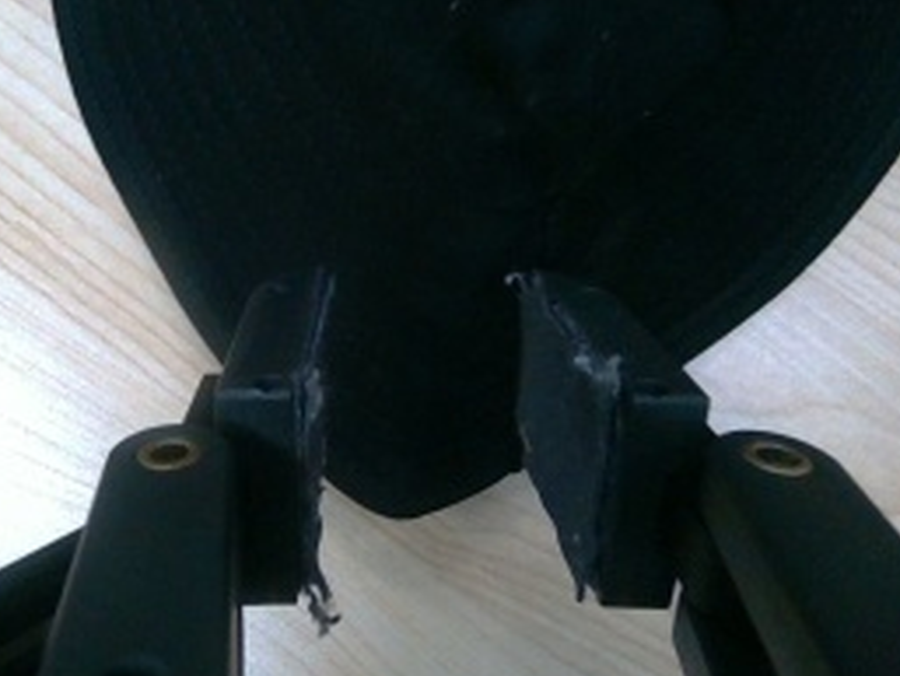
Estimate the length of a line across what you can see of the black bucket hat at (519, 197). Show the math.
True size ≈ 18.1 cm
Edge pixels: (124, 197), (863, 197)
Size in pixels = 863 - 124 = 739 px
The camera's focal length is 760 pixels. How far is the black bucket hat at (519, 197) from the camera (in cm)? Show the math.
Depth = focal length * true size / size in pixels = 760 * 18.1 / 739 = 18.6 cm
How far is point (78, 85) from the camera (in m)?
0.191
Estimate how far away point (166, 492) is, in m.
0.068
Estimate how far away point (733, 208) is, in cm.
17.8
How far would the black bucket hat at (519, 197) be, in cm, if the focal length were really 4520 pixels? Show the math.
Depth = focal length * true size / size in pixels = 4520 * 18.1 / 739 = 110.7 cm
